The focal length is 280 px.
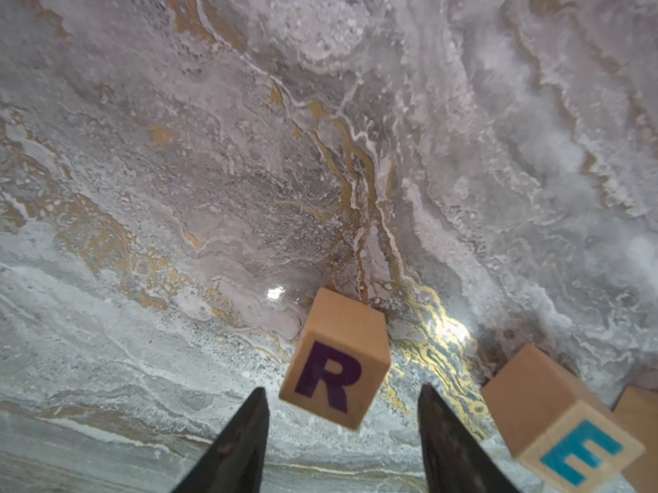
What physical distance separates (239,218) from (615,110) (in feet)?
0.45

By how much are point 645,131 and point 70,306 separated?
237mm

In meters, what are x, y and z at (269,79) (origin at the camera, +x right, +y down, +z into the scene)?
(-0.021, -0.055, 0.098)

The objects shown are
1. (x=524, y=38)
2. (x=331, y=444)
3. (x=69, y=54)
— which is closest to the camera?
(x=524, y=38)

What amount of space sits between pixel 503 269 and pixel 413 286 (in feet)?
0.11

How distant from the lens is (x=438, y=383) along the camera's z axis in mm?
119

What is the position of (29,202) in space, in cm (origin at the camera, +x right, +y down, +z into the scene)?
(-12.5, -1.8, 12.3)

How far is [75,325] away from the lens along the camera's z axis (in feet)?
0.45

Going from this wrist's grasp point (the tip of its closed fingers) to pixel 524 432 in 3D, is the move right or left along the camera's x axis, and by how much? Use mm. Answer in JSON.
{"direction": "right", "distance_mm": 61}

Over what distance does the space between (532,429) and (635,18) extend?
126 millimetres

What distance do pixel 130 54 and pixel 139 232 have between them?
0.06 meters

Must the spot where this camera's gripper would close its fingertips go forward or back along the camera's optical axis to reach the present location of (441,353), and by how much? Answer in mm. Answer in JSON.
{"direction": "forward", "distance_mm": 19}

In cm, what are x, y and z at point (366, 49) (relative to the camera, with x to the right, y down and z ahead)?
(1.3, -6.2, 9.2)

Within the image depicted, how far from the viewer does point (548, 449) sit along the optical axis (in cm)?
8.7

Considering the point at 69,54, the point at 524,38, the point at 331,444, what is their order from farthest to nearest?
1. the point at 331,444
2. the point at 69,54
3. the point at 524,38

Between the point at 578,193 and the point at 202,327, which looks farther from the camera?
the point at 202,327

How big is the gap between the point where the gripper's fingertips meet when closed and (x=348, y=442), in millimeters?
54

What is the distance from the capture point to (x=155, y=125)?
0.354 ft

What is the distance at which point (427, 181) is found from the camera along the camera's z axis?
99 millimetres

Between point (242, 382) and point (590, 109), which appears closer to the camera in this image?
point (590, 109)

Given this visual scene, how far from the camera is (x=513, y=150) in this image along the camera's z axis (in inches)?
3.66

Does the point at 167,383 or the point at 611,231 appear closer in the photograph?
the point at 611,231

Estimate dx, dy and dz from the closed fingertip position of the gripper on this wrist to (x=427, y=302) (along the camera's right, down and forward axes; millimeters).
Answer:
(34, -28, 15)

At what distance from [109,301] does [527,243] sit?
0.581 ft

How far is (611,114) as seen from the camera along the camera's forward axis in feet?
0.28

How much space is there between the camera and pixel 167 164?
111 millimetres

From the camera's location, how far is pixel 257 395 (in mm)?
92
